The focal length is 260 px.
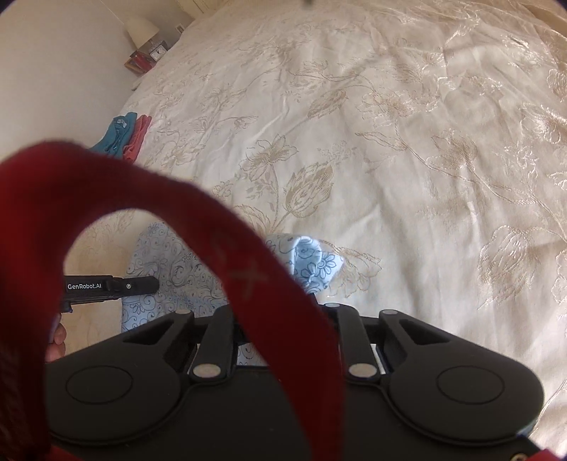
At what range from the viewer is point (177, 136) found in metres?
0.44

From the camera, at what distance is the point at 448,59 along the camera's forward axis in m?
0.24

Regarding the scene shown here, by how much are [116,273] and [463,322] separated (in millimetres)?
440

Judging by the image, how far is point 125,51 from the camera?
131.5 centimetres

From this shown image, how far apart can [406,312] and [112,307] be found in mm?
376

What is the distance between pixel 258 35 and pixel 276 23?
0.07 m

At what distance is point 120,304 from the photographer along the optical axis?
313 mm

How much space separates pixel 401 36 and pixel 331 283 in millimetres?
394

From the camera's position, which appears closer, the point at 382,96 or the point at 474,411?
the point at 474,411

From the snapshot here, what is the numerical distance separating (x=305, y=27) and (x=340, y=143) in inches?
16.50

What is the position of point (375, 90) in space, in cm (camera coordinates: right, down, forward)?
(10.7, -17.1, 27.1)

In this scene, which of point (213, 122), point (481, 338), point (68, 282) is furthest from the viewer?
point (213, 122)

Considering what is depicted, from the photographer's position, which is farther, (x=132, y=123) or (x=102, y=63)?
(x=102, y=63)

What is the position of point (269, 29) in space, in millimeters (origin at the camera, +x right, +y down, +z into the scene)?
(-45, -539, 545)

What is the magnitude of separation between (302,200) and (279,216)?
1.07 inches

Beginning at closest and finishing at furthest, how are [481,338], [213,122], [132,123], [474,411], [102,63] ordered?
[474,411], [481,338], [213,122], [132,123], [102,63]

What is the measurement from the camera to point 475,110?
20.0 cm

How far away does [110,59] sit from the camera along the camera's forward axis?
1.24m

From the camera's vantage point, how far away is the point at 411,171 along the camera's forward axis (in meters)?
0.21

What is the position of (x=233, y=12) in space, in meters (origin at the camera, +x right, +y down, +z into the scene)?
(-0.223, -0.937, 0.817)

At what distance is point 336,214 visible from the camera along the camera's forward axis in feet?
0.75

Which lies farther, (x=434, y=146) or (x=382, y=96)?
(x=382, y=96)

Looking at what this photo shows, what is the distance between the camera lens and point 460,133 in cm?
19.8
